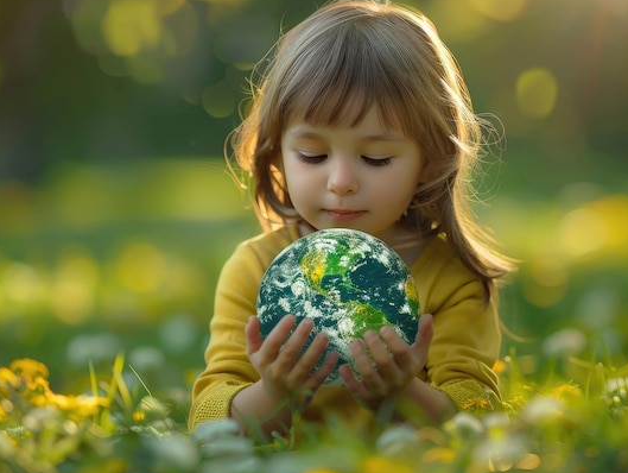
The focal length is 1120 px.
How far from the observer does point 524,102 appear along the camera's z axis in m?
14.4

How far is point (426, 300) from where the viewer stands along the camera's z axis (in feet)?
12.4

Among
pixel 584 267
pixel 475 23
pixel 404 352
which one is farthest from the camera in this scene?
pixel 475 23

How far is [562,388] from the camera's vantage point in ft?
11.8

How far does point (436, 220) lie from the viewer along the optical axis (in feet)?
13.0

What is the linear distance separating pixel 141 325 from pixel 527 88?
30.6ft

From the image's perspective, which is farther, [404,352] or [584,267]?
[584,267]

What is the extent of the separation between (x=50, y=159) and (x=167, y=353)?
13191mm

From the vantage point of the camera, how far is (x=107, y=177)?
15667 mm

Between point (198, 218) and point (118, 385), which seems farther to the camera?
point (198, 218)

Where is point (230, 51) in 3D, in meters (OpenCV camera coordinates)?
(-1.13, -2.51, 15.21)

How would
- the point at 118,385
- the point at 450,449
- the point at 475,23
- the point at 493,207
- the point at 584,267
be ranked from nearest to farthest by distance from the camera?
the point at 450,449 → the point at 118,385 → the point at 584,267 → the point at 493,207 → the point at 475,23

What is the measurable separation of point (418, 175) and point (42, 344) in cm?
269

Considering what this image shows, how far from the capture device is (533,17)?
14.5 meters

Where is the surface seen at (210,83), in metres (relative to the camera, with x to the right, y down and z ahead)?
(-1.48, -2.18, 15.97)

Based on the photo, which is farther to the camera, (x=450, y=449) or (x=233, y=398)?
(x=233, y=398)

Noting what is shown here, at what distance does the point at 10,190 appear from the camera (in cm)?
1310

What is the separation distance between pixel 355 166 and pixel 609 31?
1128 centimetres

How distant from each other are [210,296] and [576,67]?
9679mm

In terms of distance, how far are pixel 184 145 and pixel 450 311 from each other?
1613 centimetres

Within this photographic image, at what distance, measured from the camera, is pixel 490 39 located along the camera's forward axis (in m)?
14.7

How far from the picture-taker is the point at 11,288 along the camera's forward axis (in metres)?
6.74

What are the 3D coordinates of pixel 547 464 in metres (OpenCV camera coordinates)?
(0.52, 0.51, 2.49)
